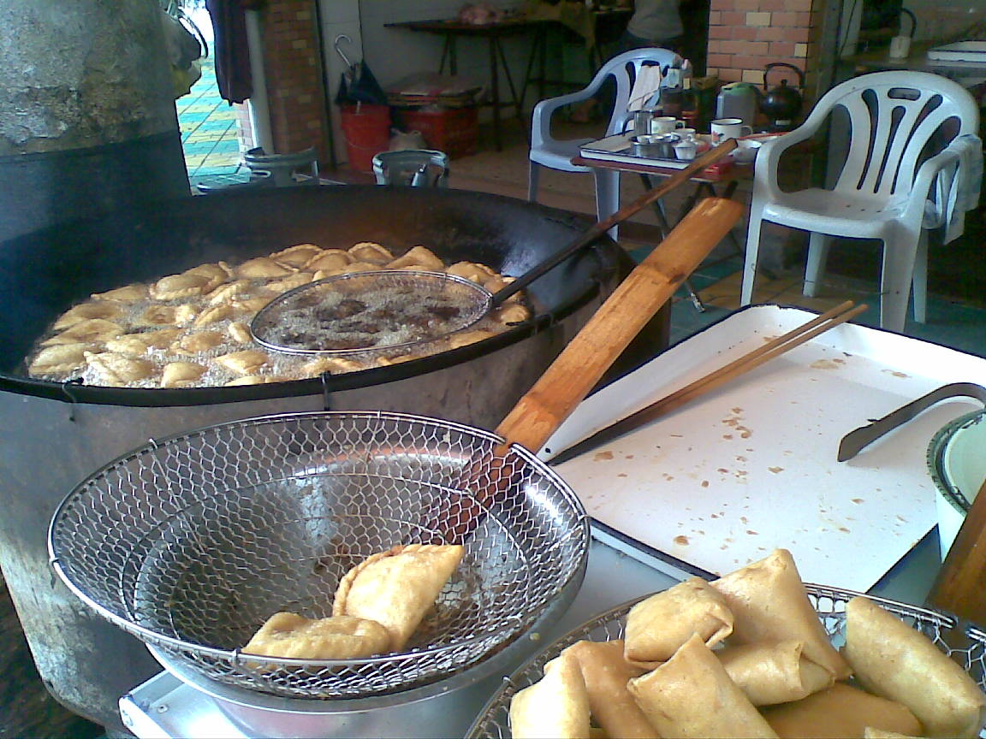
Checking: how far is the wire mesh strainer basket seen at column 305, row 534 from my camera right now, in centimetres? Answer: About 92.3 cm.
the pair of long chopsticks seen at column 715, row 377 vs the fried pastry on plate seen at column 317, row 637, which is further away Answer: The pair of long chopsticks lies farther out.
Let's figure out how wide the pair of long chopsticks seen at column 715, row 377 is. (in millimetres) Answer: Somewhere near 11 mm.
